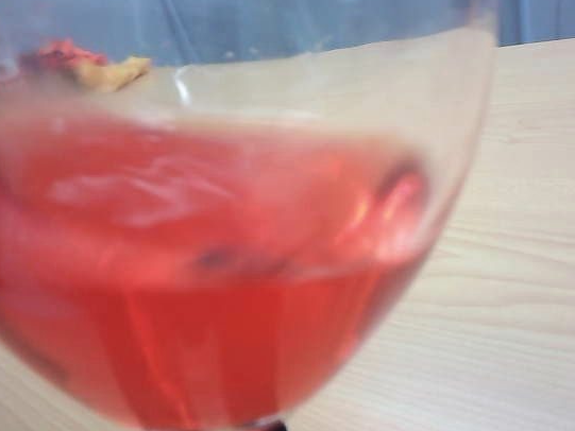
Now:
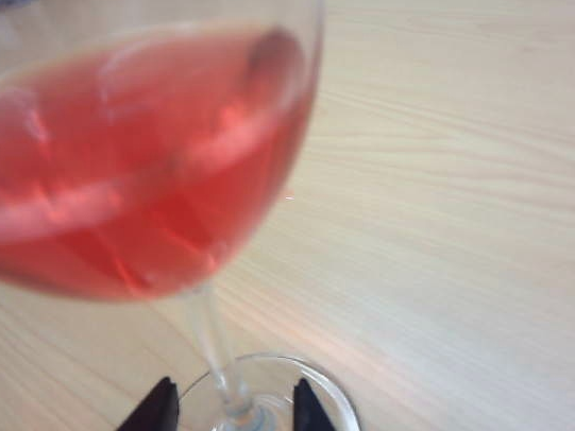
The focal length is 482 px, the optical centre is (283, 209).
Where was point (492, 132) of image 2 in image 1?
[500, 243]
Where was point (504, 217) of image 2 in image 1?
[536, 354]
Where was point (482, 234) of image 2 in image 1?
[516, 381]
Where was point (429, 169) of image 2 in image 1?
[440, 298]
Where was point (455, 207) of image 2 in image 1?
[478, 347]
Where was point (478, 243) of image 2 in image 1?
[515, 395]
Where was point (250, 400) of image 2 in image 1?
out of view
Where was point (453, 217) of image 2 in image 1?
[478, 360]
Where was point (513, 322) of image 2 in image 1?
out of view
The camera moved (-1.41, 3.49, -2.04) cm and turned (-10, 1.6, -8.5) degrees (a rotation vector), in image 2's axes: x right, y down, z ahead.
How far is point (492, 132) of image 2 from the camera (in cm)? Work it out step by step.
Match in image 1: (500, 243)
Lens distortion: small
Corrected for the turn = (500, 243) rotated by (10, -1.6, 8.5) degrees = (482, 189)
Parallax in y = 189 - 132 = 57 px
Pixels from centre = 189 - 209 = -20 px
Depth = (focal length * move down - pixels from centre * move ahead) / parallax = (482 * 3.49 - (-20) * (-2.04)) / 57 = (1682.18 - 40.8) / 57 = 1641.38 / 57 = 28.8 cm
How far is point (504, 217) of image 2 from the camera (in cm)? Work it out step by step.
Match in image 1: (536, 354)
Lens distortion: small
Corrected for the turn = (536, 354) rotated by (10, -1.6, 8.5) degrees = (492, 297)
Parallax in y = 297 - 217 = 80 px
Pixels from centre = 297 - 209 = 88 px
Depth = (focal length * move down - pixels from centre * move ahead) / parallax = (482 * 3.49 - 88 * (-2.04)) / 80 = (1682.18 - (-179.52)) / 80 = 1861.7 / 80 = 23.3 cm
